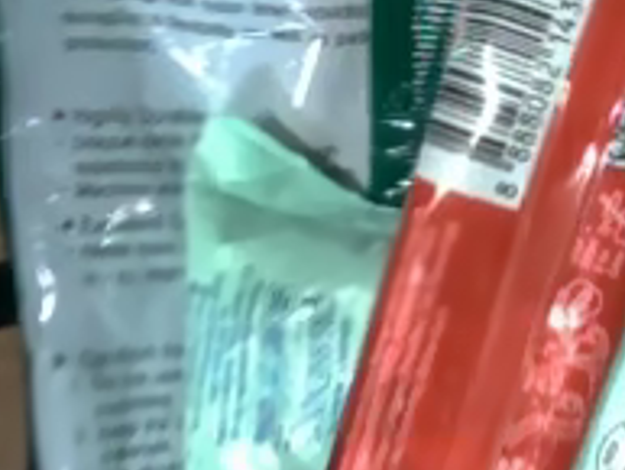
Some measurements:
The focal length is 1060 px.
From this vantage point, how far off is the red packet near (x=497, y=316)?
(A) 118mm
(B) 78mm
(A)
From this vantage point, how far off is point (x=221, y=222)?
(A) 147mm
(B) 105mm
(A)
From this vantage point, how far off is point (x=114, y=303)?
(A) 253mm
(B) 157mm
(B)
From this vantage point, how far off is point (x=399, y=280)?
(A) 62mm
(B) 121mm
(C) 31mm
(B)
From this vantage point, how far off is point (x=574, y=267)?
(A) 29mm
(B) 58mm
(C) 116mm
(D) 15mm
(C)
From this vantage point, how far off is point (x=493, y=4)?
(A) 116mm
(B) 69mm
(A)
